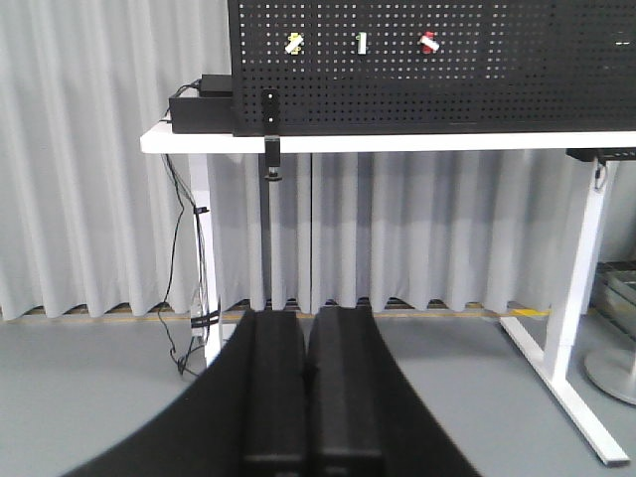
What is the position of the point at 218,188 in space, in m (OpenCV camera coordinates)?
(-0.320, -0.101, 1.747)

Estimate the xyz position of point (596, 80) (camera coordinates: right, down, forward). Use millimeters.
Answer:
(582, -274, 995)

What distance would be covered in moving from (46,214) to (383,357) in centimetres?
191.4

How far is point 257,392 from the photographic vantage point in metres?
0.088

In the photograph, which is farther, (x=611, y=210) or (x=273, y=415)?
(x=611, y=210)

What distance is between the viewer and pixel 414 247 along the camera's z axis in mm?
1834

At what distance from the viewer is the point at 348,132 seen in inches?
39.18

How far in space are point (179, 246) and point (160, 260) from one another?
10.4cm

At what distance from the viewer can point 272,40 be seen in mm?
924

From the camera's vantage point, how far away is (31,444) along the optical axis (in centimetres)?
130.2

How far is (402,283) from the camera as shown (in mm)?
1928

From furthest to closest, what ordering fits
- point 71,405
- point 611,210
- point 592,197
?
point 611,210
point 71,405
point 592,197

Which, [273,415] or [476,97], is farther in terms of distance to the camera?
[476,97]

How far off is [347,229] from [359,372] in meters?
1.700

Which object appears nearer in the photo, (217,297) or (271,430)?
(271,430)

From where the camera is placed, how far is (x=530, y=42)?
967mm

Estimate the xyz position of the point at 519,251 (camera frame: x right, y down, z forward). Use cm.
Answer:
(80.2, 13.4, 187.2)

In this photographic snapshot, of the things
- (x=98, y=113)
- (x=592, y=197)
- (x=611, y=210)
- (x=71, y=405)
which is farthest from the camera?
(x=611, y=210)

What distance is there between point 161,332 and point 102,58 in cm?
96.0

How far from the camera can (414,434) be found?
7.5 centimetres

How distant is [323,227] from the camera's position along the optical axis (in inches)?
70.44

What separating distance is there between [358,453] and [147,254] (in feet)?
6.126
